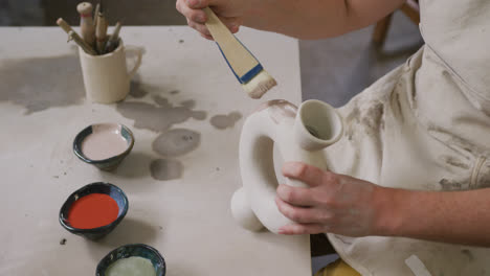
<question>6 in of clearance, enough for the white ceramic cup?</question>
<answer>Yep.</answer>
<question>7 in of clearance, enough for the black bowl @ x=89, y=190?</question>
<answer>Yep.</answer>
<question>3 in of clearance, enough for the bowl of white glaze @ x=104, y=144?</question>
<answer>Nope.</answer>
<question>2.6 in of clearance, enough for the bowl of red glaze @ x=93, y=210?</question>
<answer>Nope.</answer>
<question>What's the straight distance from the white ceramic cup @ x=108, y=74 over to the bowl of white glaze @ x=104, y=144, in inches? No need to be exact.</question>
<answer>6 in.</answer>
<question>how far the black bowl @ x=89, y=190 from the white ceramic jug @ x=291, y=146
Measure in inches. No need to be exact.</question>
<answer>13 in.</answer>
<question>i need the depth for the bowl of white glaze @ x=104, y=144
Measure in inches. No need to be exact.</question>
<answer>45 in.</answer>
